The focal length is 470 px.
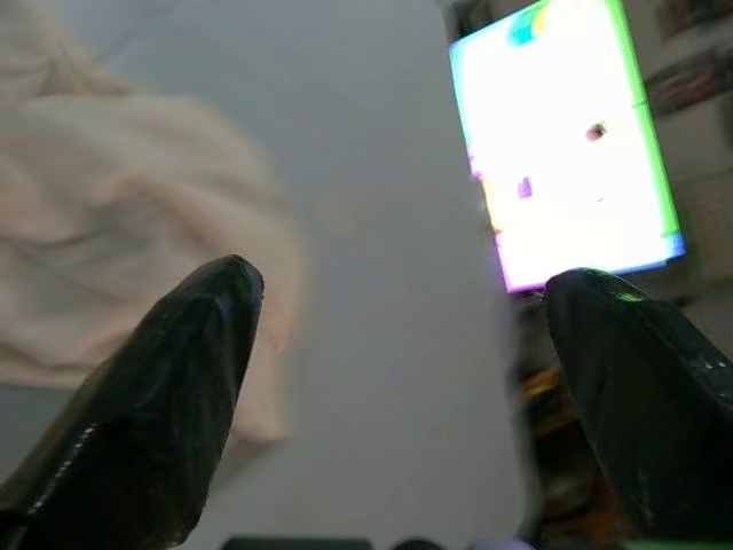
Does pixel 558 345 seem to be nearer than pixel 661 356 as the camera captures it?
No

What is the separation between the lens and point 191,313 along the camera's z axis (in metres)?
0.07

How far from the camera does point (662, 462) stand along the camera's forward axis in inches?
2.68

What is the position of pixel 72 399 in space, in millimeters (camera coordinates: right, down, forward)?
(-39, 17, 62)

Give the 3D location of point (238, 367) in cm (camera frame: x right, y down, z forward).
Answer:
(-2.4, 1.9, 8.9)

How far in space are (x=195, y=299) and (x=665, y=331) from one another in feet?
0.24

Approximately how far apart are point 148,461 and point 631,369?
0.07 meters

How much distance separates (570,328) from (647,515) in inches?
1.29

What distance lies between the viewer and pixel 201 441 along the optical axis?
0.243ft

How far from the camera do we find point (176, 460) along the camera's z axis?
67 millimetres

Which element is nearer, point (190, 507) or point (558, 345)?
point (190, 507)

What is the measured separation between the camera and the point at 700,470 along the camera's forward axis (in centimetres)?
6.2

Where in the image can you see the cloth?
(103, 228)

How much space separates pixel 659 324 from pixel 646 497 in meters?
0.03

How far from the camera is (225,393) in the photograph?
0.271ft

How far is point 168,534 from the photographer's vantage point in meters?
0.07

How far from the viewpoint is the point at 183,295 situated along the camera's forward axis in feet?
0.26
